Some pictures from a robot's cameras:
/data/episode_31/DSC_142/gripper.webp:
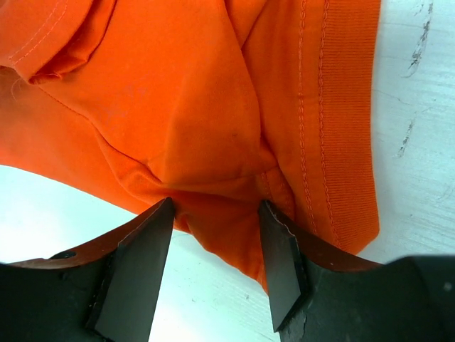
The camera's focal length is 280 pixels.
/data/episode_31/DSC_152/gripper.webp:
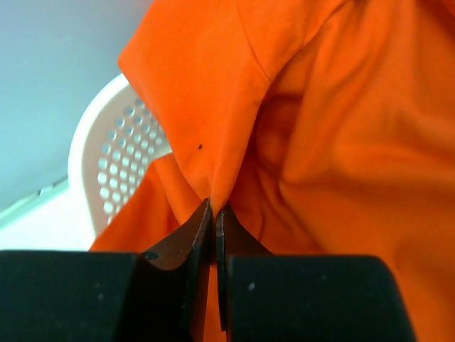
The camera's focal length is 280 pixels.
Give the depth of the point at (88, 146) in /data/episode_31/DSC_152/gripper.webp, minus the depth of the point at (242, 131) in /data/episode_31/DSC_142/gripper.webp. 7.1 centimetres
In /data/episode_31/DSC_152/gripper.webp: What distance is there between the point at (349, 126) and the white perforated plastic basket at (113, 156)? Approx. 17.0 centimetres
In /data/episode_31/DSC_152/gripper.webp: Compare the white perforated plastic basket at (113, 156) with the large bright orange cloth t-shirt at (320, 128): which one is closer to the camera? The large bright orange cloth t-shirt
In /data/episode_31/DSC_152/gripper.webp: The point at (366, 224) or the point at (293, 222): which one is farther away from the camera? The point at (293, 222)
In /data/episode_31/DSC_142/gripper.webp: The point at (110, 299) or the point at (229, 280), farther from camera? The point at (229, 280)
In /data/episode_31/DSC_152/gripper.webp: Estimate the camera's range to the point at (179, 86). Approx. 15.0 centimetres
